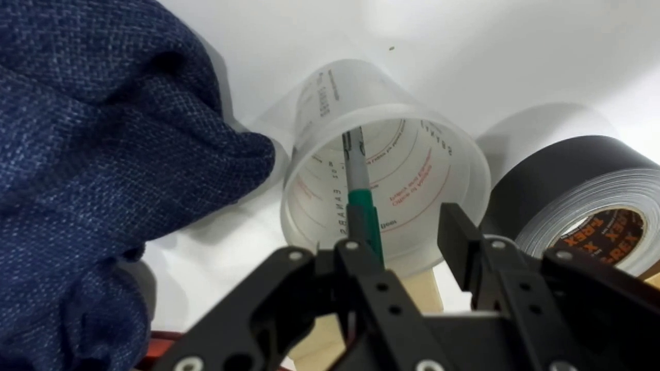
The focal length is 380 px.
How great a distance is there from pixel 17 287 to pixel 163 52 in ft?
0.516

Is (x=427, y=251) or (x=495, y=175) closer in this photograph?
(x=427, y=251)

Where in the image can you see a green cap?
[361,198]

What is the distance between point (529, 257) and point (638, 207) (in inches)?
8.07

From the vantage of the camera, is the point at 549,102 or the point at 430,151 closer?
the point at 430,151

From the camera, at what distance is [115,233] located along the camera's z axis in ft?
0.704

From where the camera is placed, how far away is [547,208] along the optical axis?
264 millimetres

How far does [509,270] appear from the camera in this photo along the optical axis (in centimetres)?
10.6

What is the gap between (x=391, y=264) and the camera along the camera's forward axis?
204 millimetres

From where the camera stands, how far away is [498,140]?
0.281 m

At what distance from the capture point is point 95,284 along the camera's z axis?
0.744 ft

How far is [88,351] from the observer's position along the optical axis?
267mm

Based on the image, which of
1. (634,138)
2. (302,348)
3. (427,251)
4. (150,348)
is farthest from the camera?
(302,348)

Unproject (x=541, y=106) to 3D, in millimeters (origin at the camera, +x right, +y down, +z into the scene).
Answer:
(148, -57, 269)

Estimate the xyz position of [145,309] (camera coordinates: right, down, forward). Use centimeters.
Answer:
(-13.5, 8.9, 27.3)

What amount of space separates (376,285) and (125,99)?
0.168 meters

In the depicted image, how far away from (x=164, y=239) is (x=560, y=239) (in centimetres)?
34.4

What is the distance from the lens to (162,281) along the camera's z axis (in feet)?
1.046

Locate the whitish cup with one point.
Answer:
(340, 88)
